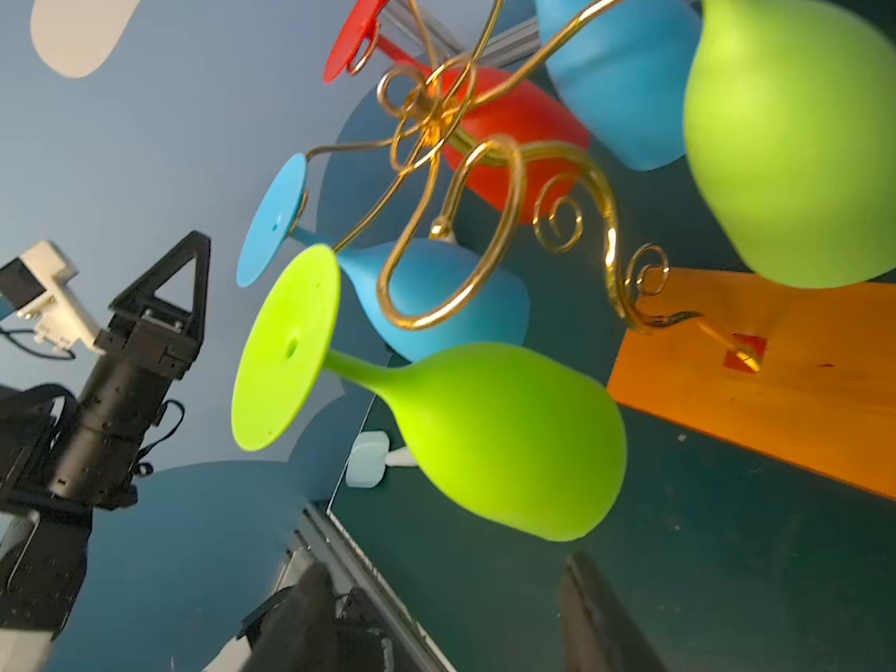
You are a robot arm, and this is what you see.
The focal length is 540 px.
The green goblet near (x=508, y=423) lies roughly 143 millimeters from the fingertips.
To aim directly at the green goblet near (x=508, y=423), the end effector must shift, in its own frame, down.
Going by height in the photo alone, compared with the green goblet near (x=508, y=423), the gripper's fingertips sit lower.
